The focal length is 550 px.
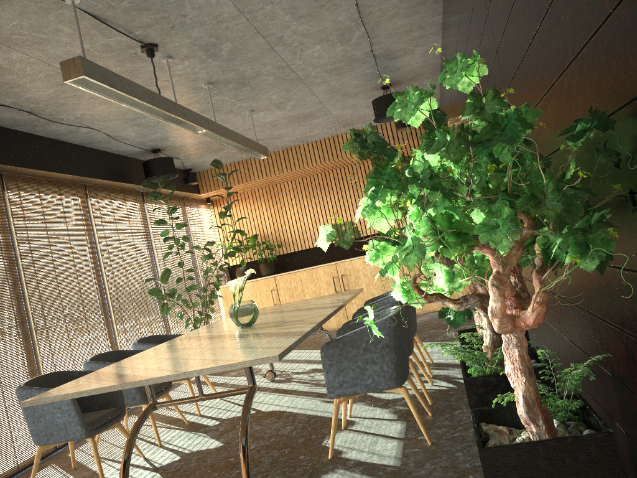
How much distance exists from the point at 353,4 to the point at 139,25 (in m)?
1.79

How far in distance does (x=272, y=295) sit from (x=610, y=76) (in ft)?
31.1

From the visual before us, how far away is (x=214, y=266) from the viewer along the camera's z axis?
10116 mm

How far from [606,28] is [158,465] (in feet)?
15.2

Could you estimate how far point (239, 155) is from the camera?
9.85m

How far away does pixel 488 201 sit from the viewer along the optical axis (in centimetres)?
148

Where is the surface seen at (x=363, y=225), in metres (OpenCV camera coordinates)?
(0.90, -0.27, 10.96)

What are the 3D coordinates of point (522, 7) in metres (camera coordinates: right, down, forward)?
(0.81, -0.92, 2.19)

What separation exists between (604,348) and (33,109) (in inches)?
217

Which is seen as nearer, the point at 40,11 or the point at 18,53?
the point at 40,11

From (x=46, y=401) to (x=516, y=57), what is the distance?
3461 millimetres

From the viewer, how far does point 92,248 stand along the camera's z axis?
7271 mm

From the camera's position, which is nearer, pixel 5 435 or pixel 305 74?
pixel 5 435

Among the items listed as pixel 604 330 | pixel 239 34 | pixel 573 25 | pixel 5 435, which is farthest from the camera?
pixel 5 435

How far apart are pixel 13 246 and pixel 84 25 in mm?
2907

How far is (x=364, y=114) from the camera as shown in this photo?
28.9ft

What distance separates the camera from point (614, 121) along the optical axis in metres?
1.41

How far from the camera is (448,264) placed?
232 centimetres

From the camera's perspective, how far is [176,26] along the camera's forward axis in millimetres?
4427

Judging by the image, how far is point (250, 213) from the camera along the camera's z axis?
11.4 m

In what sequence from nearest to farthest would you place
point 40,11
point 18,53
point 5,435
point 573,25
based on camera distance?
1. point 573,25
2. point 40,11
3. point 18,53
4. point 5,435

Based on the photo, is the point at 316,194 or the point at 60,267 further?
the point at 316,194

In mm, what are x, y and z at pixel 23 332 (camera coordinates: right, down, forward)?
(-3161, 996, 5907)
